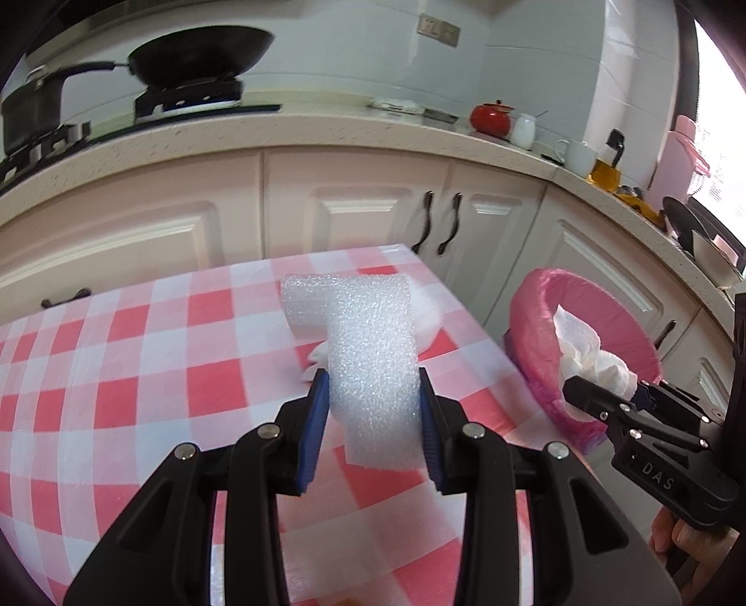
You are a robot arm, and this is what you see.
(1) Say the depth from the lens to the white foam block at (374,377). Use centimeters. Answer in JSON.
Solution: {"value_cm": 11.5}
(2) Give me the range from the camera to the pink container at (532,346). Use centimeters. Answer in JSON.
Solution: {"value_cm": 28.1}
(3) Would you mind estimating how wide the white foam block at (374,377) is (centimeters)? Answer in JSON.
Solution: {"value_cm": 3.7}
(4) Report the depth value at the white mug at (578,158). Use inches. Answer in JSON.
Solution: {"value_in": 20.4}
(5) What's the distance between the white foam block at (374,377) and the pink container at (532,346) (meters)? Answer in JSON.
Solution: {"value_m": 0.242}
